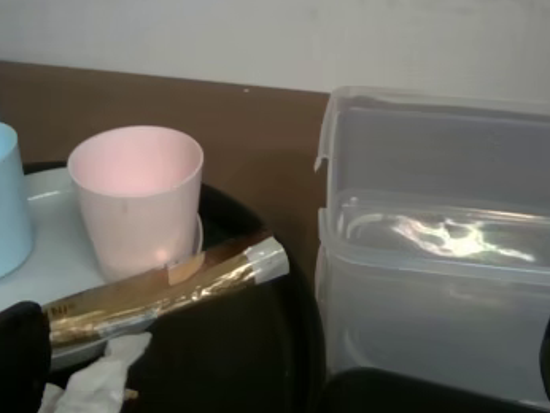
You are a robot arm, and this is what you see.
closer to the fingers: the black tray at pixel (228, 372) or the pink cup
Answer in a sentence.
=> The black tray is nearest.
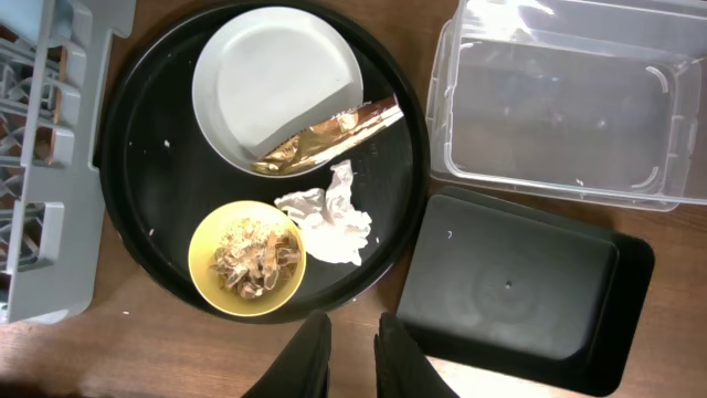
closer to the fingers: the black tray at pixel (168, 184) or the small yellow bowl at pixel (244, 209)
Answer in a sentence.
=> The small yellow bowl is nearest.
